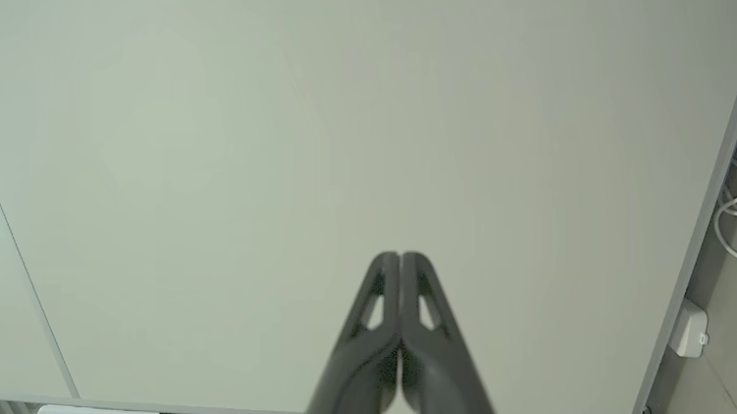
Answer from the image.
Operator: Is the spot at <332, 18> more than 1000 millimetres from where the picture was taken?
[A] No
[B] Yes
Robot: [A]
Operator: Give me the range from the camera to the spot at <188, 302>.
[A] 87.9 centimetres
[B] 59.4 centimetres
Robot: [A]
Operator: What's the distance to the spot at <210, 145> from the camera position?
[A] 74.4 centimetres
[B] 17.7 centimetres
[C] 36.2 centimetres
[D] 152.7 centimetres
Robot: [A]
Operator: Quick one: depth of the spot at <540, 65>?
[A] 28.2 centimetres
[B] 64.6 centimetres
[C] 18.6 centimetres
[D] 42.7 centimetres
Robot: [B]
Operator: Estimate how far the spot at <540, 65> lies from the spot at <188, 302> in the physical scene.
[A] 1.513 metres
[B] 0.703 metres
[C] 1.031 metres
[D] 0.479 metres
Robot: [B]
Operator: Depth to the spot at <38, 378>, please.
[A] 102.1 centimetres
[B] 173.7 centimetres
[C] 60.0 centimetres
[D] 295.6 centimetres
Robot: [A]
